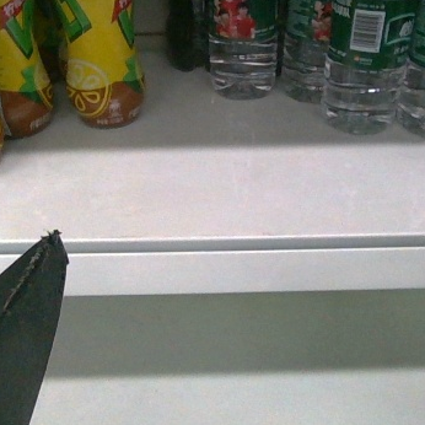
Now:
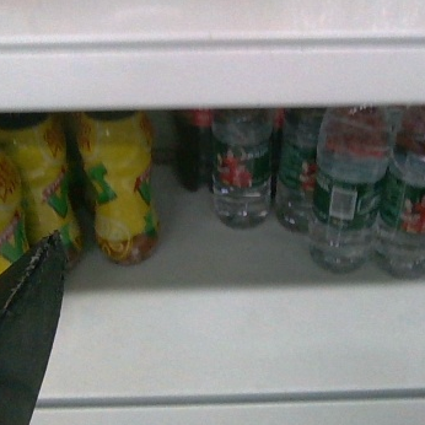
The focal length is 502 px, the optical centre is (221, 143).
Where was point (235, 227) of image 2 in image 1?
[235, 99]
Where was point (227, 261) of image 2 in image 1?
[227, 124]
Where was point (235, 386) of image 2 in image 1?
[237, 231]
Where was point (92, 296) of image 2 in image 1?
[63, 154]
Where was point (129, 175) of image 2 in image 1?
out of view
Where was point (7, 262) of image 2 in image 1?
out of view
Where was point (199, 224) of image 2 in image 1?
[193, 95]
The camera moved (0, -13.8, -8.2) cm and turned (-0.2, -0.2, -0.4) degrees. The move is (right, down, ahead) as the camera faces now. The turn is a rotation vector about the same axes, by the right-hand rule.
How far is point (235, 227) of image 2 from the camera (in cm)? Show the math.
In image 1: (235, 99)
Lens distortion: small
Corrected for the turn = (235, 99) rotated by (0.2, 0.2, 0.4) degrees = (237, 97)
Disparity in y = 97 - 227 = -130 px
Pixels from centre = 97 - 143 = -46 px
Depth = (focal length · move down - pixels from centre · move ahead) / disparity = (502 · (-13.8) - (-46) · (-8.2)) / (-130) = (-6927.6 - 377.2) / (-130) = -7304.8 / (-130) = 56.2 cm
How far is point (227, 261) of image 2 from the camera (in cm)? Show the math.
In image 1: (227, 124)
Lens distortion: small
Corrected for the turn = (227, 124) rotated by (0.2, 0.2, 0.4) degrees = (229, 122)
Disparity in y = 122 - 261 = -139 px
Pixels from centre = 122 - 143 = -21 px
Depth = (focal length · move down - pixels from centre · move ahead) / disparity = (502 · (-13.8) - (-21) · (-8.2)) / (-139) = (-6927.6 - 172.2) / (-139) = -7099.8 / (-139) = 51.1 cm
